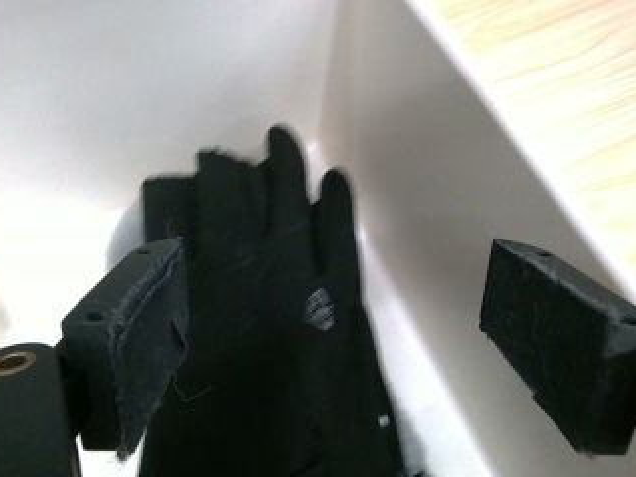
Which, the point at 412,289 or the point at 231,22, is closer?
the point at 231,22

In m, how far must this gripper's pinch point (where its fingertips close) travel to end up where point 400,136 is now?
0.121

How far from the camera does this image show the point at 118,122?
0.206 meters

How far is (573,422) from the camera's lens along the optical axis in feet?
0.252

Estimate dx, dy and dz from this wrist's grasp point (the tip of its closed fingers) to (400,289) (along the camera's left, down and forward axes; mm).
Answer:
(-43, 22, 139)

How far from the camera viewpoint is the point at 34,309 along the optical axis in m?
0.232

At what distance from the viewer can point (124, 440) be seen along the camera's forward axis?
0.219 ft

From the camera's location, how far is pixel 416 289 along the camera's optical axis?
0.805 feet

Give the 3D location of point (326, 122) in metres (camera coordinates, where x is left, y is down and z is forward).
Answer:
(-0.005, -0.070, 0.259)

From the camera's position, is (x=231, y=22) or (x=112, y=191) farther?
(x=112, y=191)

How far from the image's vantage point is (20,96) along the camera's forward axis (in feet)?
0.569

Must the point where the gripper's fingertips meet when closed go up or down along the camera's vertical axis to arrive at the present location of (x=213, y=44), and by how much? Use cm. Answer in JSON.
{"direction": "up", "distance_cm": 9.6}

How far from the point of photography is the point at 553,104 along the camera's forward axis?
12.66 inches

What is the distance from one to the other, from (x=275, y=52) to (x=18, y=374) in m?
0.190

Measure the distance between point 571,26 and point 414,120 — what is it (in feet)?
0.821

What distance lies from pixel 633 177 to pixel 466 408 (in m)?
0.202

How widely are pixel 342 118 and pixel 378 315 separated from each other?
0.115 metres

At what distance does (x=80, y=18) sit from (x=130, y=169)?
88 mm

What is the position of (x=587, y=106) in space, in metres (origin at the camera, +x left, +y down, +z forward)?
(-0.197, -0.097, 0.324)

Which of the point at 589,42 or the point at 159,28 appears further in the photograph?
the point at 589,42

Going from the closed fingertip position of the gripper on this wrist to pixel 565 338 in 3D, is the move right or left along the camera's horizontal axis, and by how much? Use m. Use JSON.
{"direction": "right", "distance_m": 0.040}

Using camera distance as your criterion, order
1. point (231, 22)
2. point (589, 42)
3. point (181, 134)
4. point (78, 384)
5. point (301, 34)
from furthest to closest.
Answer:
point (589, 42) → point (181, 134) → point (301, 34) → point (231, 22) → point (78, 384)

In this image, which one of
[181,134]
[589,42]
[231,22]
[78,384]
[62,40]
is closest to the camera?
[78,384]

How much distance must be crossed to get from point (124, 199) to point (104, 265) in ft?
0.131

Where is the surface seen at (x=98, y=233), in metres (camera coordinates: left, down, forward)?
(0.131, -0.003, 0.250)

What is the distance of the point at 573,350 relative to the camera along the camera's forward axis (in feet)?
0.251

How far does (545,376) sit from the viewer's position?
84 mm
